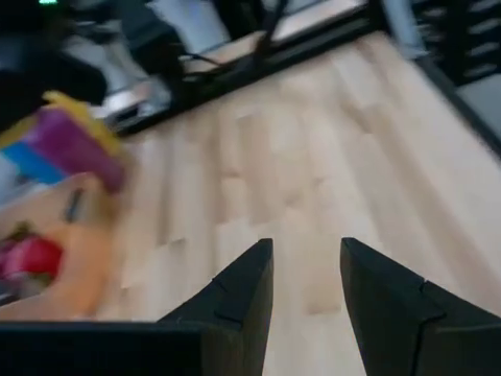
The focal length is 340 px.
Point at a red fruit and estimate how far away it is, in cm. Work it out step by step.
Pixel: (34, 256)
Edges: (32, 274), (34, 236)
Size in the image = sqrt((34 - 32)^2 + (274 - 236)^2) = 38 px
Actual size ≈ 5.1 cm
Distance = focal length * actual size / size in the image = 340 * 5.1 / 38 = 45.6 cm
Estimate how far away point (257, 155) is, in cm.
47.8
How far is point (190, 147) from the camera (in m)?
0.543
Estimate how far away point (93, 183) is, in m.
0.473
